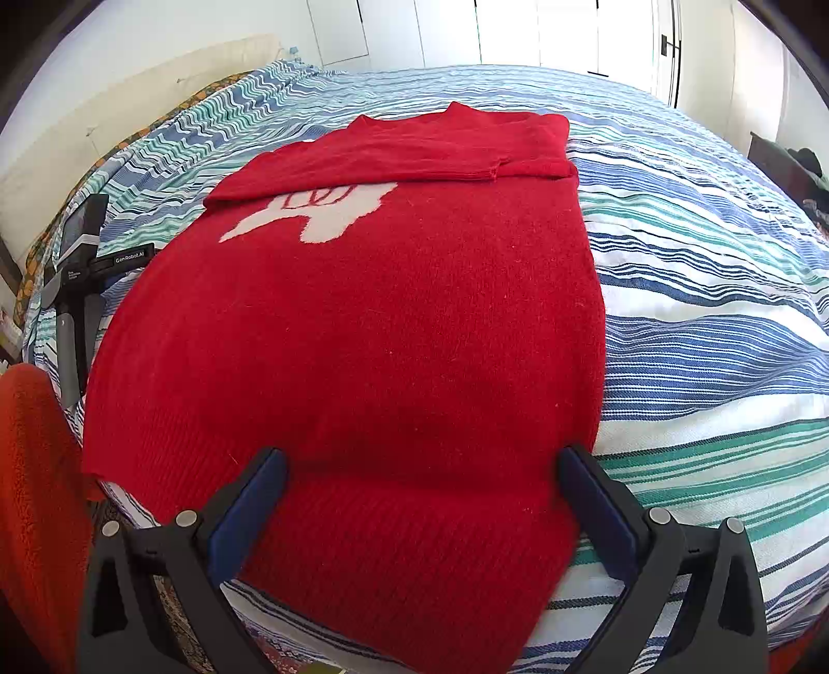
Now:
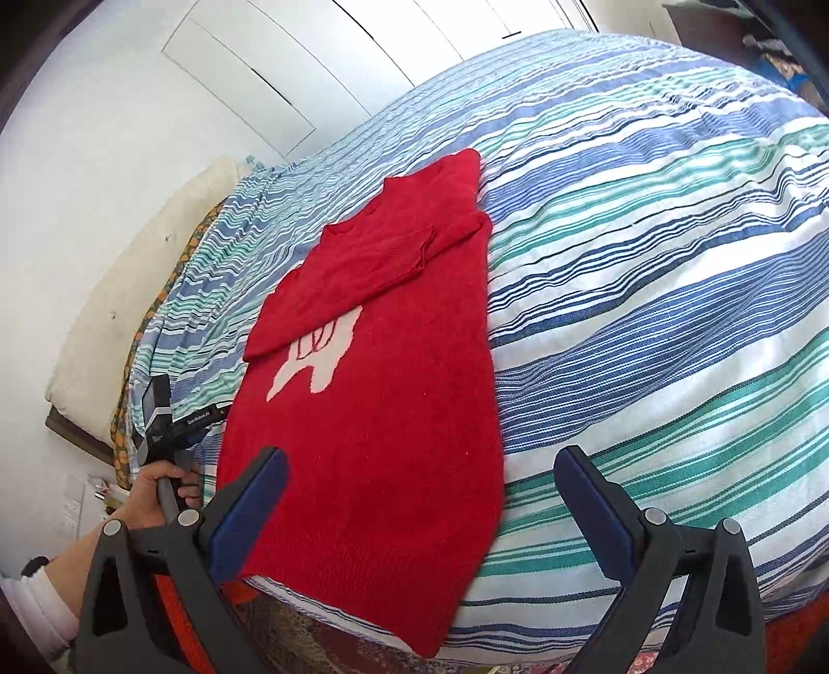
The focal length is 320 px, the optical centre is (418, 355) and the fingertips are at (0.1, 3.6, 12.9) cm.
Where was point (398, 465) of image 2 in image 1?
[451, 380]
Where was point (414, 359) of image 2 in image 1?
[485, 252]
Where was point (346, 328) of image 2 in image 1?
[370, 195]
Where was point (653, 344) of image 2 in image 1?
[750, 354]
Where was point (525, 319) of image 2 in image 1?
[633, 271]
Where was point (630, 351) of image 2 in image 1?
[734, 350]
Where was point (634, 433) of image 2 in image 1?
[737, 430]
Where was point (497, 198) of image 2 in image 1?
[583, 166]
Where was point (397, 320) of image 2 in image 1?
[455, 208]
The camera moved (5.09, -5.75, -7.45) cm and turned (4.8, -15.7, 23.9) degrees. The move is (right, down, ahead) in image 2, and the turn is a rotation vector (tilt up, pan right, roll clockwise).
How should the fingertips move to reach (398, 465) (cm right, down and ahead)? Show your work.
Same point in image 1: (451, 380)
Lens distortion: small
Without the rotation = (451, 380) rotated by (-4.8, 15.7, -23.9) degrees = (557, 373)
Disparity in x = 557 - 398 = 159 px
Pixels from centre = 557 - 418 = 139 px
Depth = (focal length · move right - pixels from centre · move ahead) / disparity = (320 · 5.09 - 139 · (-7.45)) / 159 = (1628.8 - (-1035.55)) / 159 = 2664.35 / 159 = 16.8 cm
Right of the camera ≈ -1.1 cm
Down from the camera ≈ 6.0 cm
Offset = (right, down, depth) - fingertips = (-1.1, 6.0, 16.8) - (0.1, 3.6, 12.9) = (-1.2, 2.4, 3.9) cm
Would closing now pinch that exact spot? no
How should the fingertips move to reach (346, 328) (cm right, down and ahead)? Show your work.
Same point in image 1: (370, 195)
Lens distortion: too large to triangulate
Depth by eye ≈ 28.9 cm
Right of the camera = (x - centre x) · depth / focal length = (346 - 418) · 28.9 / 320 = -6.5 cm
Down from the camera = (y - centre y) · depth / focal length = (328 - 355) · 28.9 / 320 = -2.4 cm
Offset = (right, down, depth) - fingertips = (-6.5, -2.4, 28.9) - (0.1, 3.6, 12.9) = (-6.6, -6.0, 16.0) cm
Would closing now pinch that exact spot? no
